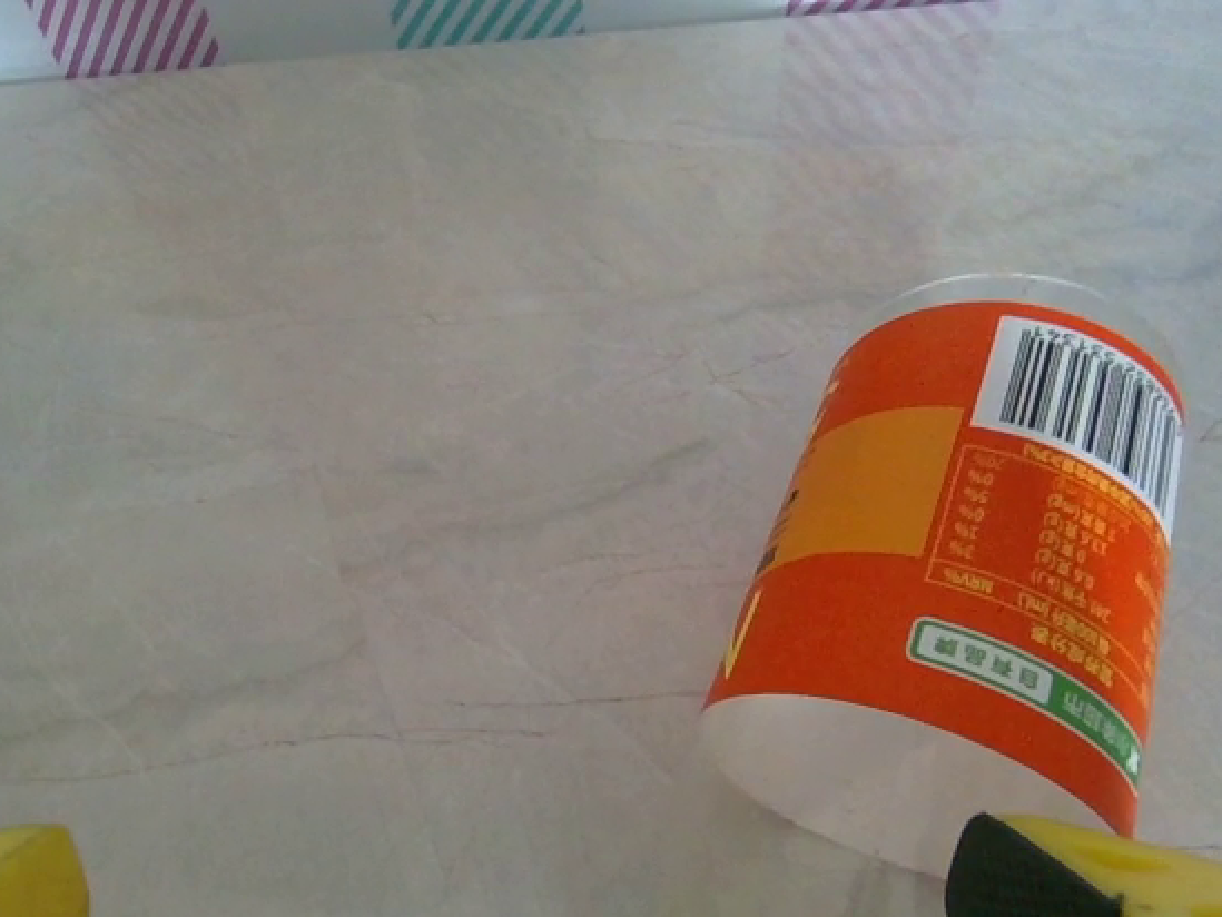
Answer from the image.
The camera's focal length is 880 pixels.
[request] Can you tell how far the orange-labelled bottle is from the camera (centimetres)? Number only.
[reply] 11.5
[request] I need the length of the orange-labelled bottle. (Unit: centimetres) Number only.
[reply] 9.9
